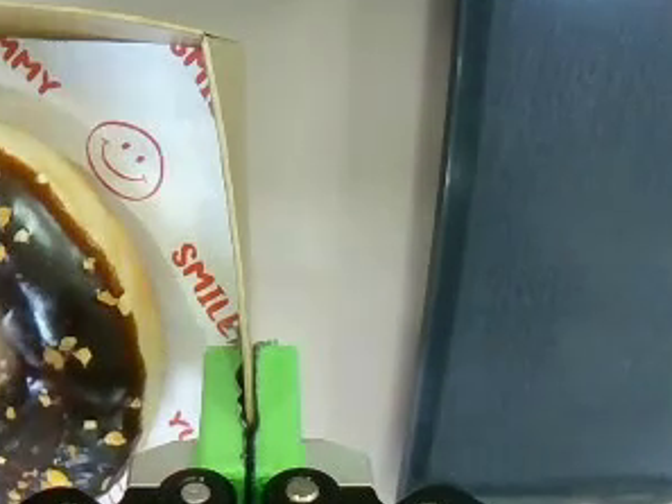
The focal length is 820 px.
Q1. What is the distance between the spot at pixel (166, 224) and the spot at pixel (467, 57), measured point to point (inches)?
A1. 7.7

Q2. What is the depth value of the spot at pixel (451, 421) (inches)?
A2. 16.1

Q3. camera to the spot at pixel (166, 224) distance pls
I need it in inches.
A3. 6.1

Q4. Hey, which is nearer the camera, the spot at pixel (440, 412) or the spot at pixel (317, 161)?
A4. spot at pixel (317, 161)

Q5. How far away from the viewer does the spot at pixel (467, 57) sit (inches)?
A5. 12.4

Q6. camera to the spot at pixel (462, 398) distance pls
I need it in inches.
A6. 15.8

